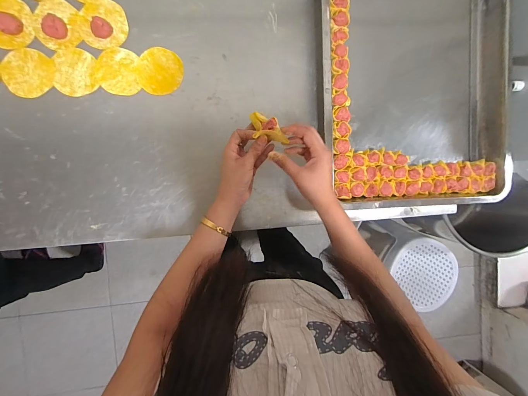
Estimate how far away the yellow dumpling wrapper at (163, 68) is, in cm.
49.2
